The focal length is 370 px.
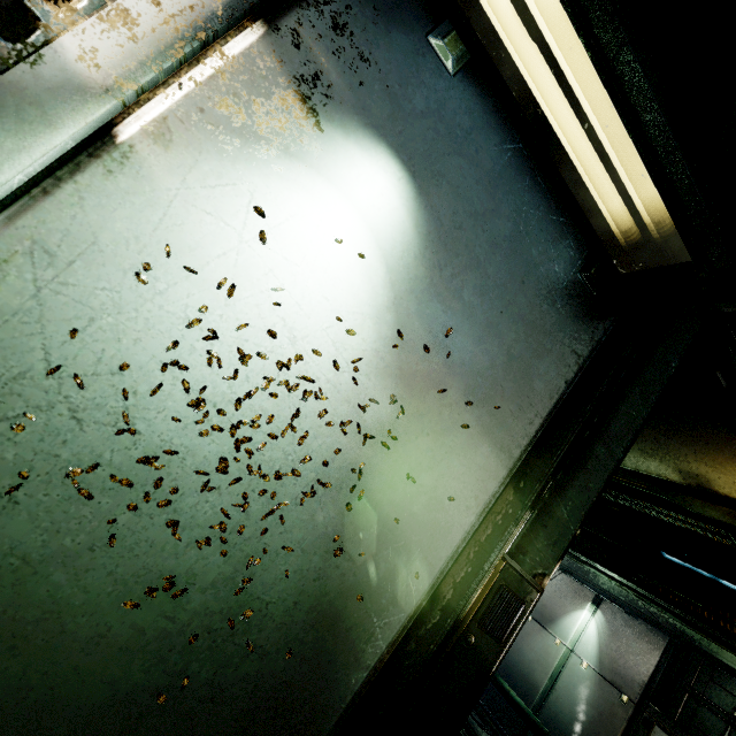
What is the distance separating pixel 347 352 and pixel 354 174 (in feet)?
1.76

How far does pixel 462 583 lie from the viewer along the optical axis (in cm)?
134

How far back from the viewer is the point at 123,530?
920mm

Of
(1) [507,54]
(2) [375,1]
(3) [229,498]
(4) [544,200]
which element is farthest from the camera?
(4) [544,200]

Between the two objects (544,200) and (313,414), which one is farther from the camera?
(544,200)

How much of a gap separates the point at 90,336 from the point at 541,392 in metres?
1.46

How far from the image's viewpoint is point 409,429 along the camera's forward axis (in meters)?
1.22

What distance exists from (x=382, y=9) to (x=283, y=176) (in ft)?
2.05

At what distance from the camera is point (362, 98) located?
111cm

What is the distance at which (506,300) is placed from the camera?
4.45 feet

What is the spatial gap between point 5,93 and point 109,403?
69 centimetres

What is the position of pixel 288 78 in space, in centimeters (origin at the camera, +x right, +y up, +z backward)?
(-22, 80, -102)

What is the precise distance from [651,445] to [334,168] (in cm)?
364

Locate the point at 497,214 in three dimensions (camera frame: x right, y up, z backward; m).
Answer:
(0.46, 0.55, -1.32)

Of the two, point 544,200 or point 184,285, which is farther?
point 544,200

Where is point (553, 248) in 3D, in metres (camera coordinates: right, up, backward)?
(0.72, 0.46, -1.43)

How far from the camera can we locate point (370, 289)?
3.76ft

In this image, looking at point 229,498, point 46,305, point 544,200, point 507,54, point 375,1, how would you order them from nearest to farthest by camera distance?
point 46,305
point 229,498
point 375,1
point 507,54
point 544,200

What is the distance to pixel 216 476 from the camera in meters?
1.00

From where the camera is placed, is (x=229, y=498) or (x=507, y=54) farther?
(x=507, y=54)

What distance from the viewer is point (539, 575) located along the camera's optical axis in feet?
4.89

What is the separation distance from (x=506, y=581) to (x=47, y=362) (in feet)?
5.34

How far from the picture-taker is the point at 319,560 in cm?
112
